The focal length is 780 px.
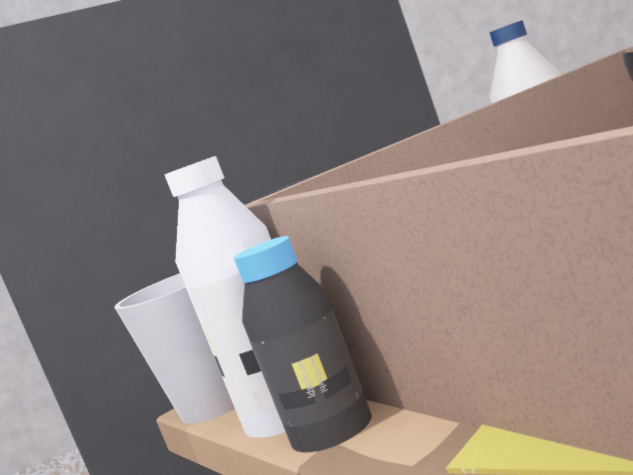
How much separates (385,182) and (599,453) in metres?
0.140

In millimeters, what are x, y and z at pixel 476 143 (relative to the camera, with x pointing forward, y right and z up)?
(578, 119, 69)

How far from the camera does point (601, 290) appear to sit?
10.22 inches

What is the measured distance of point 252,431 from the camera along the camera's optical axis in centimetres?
44.5

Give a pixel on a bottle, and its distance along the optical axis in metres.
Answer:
(300,348), 0.386 metres

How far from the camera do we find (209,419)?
0.505 meters

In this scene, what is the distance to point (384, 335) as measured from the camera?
39.4cm

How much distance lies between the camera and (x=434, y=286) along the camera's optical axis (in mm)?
340

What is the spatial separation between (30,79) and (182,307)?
1.273ft

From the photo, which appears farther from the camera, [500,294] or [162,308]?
[162,308]

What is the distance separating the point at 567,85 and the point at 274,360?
14.71 inches

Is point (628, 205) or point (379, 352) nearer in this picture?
point (628, 205)

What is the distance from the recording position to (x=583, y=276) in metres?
0.264

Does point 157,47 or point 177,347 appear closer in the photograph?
point 177,347

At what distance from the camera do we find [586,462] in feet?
0.948

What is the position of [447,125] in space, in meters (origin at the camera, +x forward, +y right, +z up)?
(0.566, 0.095, 0.081)

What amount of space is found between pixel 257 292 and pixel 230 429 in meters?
0.123

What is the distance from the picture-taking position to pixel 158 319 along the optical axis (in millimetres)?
485
